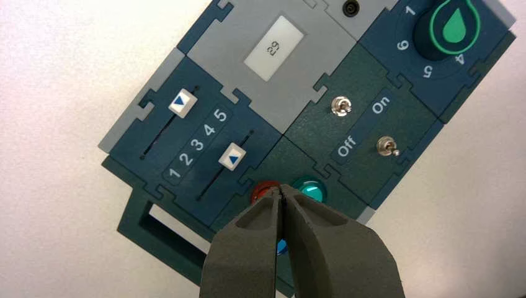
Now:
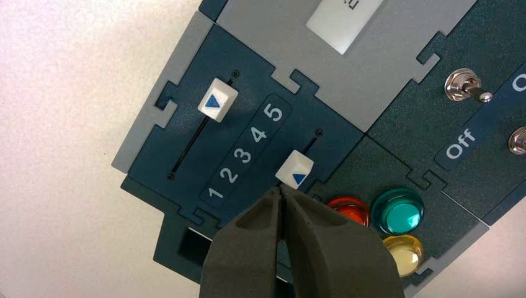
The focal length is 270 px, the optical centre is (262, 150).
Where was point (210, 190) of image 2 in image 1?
[171, 170]
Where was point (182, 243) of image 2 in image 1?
[142, 215]
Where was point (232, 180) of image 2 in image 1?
[188, 163]
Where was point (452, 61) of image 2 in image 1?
[335, 91]
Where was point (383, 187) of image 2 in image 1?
[297, 175]
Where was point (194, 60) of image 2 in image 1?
[169, 77]
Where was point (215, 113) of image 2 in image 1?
[180, 110]
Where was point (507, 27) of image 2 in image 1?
[363, 74]
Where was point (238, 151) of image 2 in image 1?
[194, 141]
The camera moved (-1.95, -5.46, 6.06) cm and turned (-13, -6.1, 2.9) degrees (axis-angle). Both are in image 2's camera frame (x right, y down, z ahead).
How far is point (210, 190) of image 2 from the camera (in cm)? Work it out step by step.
Match in image 1: (171, 170)
Lens distortion: small
Without the rotation = (171, 170) rotated by (13, 6.1, -2.9) degrees = (201, 112)
Shift in y = 112 − 190 = -78 px
Pixels from centre = 112 − 150 = -38 px
Depth = (focal length × move down − pixels from centre × move ahead) / shift = (270 × (-5.46) − (-38) × 6.06) / (-78) = (-1474.2 − (-230.28)) / (-78) = -1243.92 / (-78) = 15.9 cm
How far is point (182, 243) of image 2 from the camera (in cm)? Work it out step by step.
Match in image 1: (142, 215)
Lens distortion: small
Without the rotation = (142, 215) rotated by (13, 6.1, -2.9) degrees = (180, 156)
Shift in y = 156 − 243 = -87 px
Pixels from centre = 156 − 150 = 6 px
Depth = (focal length × move down − pixels from centre × move ahead) / shift = (270 × (-5.46) − 6 × 6.06) / (-87) = (-1474.2 − 36.36) / (-87) = -1510.56 / (-87) = 17.4 cm
